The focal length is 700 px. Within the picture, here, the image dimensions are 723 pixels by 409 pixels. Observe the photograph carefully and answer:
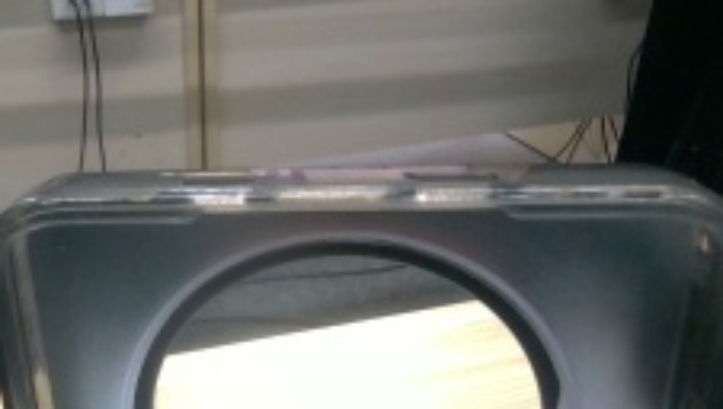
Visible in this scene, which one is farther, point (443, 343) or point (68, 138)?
point (68, 138)

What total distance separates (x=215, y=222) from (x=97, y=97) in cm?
126.5

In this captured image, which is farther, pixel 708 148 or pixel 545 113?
pixel 545 113

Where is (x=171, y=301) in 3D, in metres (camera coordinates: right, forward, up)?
(-0.021, 0.075, -0.011)

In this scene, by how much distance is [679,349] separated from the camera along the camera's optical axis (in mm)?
80

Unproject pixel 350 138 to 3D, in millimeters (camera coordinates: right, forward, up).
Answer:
(-32, 1569, 145)

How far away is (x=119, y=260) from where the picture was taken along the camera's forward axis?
0.240 feet

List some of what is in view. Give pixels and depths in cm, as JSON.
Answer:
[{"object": "panel", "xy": [68, 365], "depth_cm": 7.5}]

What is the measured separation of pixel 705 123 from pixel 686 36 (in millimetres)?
197

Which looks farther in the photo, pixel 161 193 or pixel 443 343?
pixel 443 343

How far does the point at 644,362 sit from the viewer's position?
0.264ft

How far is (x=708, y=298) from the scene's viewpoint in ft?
0.256

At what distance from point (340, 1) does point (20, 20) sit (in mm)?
618

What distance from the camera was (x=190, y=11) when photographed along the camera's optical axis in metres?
1.255

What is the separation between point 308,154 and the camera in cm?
153.3

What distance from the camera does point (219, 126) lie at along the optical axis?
139.9 centimetres

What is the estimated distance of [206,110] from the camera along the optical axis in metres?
1.366

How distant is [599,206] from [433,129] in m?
1.605
